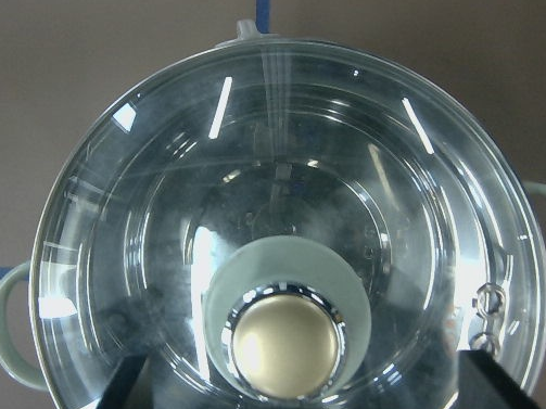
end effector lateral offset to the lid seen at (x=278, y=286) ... Left: 0.7 centimetres
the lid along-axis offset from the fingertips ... 1.3 centimetres
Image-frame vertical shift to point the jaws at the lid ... Up
